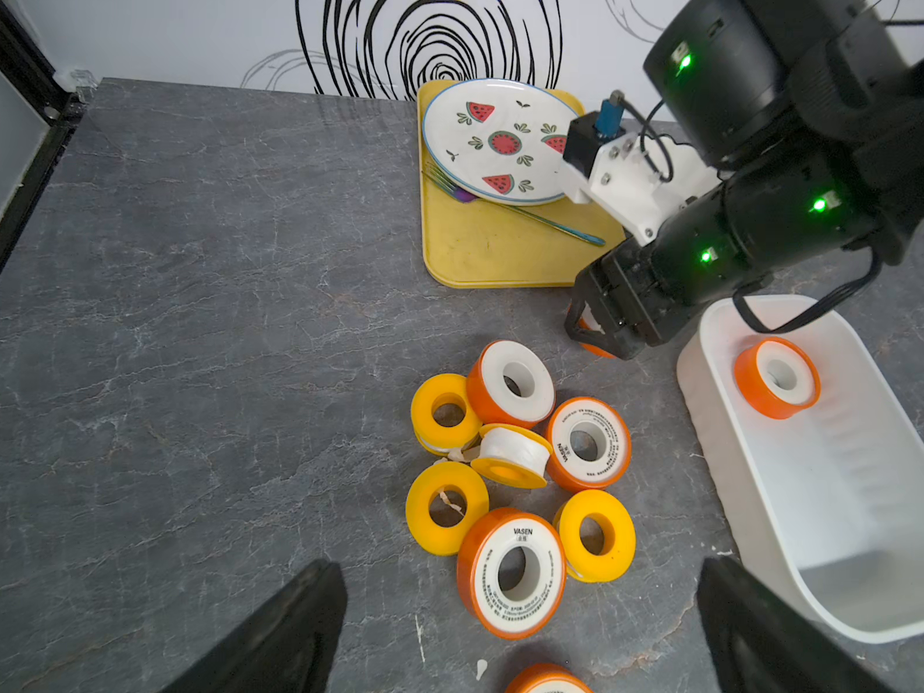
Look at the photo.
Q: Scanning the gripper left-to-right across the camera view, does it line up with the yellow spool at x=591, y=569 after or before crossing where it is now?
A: After
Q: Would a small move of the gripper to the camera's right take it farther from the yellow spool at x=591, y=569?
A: No
